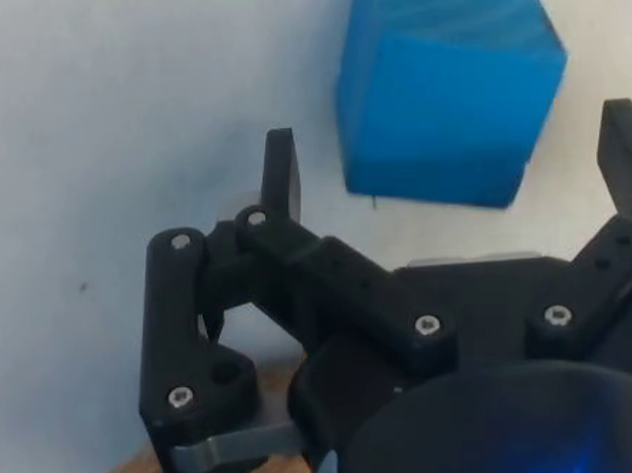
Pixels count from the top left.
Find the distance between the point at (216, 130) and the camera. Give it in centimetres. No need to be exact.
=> Roughly 28 centimetres from the viewpoint.
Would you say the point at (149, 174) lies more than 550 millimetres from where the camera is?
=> no
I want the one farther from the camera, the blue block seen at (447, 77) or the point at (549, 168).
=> Farther: the point at (549, 168)
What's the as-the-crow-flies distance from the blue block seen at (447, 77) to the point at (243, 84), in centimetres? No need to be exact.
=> It comes to 9 centimetres.
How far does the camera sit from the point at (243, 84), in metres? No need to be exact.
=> It's about 0.27 metres away.
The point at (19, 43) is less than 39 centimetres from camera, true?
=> yes
